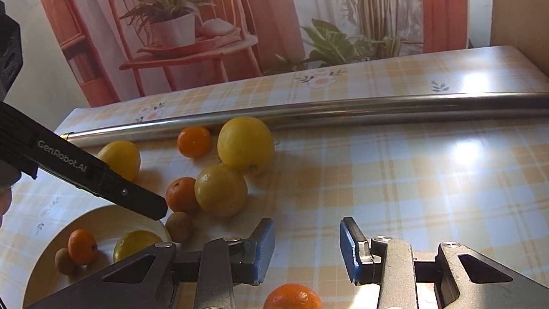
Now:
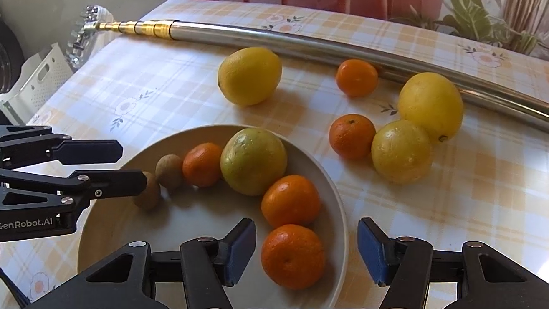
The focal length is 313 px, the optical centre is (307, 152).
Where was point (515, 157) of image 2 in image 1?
[343, 159]
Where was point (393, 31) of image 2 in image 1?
[237, 88]
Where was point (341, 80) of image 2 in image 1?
[181, 147]
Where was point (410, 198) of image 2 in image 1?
[239, 227]
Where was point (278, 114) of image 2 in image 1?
hidden
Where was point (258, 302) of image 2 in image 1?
out of view
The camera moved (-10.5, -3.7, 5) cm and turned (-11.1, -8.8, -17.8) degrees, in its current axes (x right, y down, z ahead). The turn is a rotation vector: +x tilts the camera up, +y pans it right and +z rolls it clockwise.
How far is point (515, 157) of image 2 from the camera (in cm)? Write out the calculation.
Same point in image 1: (343, 159)
Lens distortion: too large to triangulate
Depth ≈ 23.6 cm
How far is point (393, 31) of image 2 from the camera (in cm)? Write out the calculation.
Same point in image 1: (237, 88)
Lens distortion: too large to triangulate
Depth ≈ 38.6 cm
